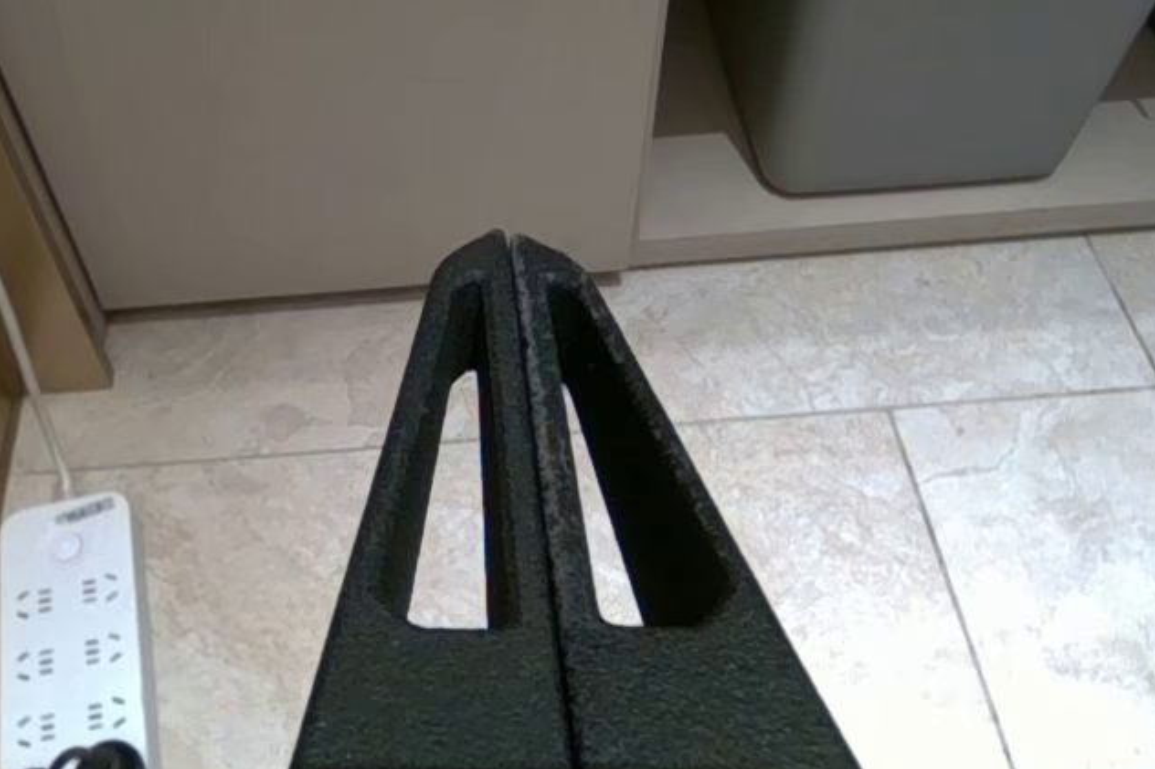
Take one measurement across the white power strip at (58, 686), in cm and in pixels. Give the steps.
Physical size ≈ 9.4 cm
Edge pixels: (1, 692), (150, 679)
Apparent size = √((150 − 1)² + (692 − 679)²) = 150 px
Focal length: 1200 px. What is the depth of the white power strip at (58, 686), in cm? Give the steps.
Depth = focal length × physical size / apparent size = 1200 × 9.4 / 150 = 75.2 cm
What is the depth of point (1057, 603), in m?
0.77
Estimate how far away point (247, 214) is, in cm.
85.3
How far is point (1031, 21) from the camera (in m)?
0.79
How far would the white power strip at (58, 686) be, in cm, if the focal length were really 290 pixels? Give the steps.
Depth = focal length × physical size / apparent size = 290 × 9.4 / 150 = 18.2 cm
